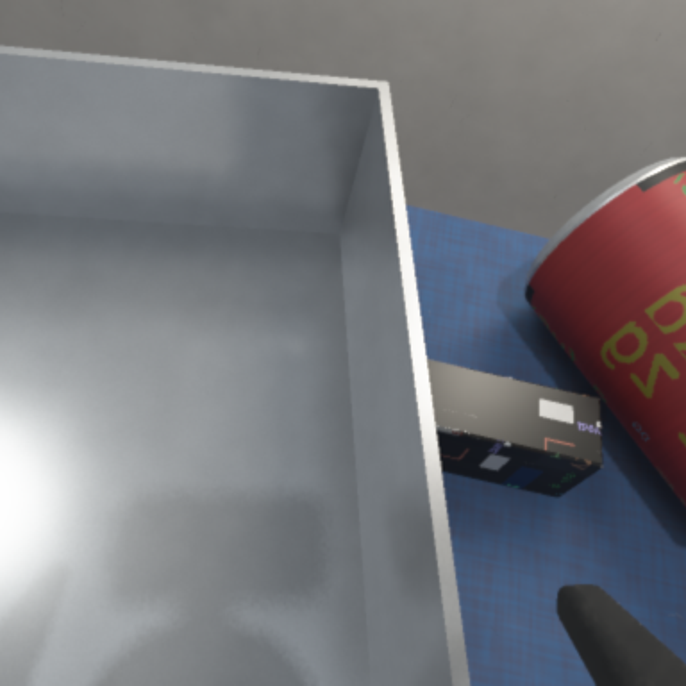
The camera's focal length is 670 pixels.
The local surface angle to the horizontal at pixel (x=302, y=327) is 0 degrees.
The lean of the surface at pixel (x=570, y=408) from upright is 90 degrees.
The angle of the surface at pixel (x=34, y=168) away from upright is 0 degrees.
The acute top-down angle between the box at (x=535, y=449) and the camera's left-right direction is 9 degrees.
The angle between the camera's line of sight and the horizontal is 58 degrees.
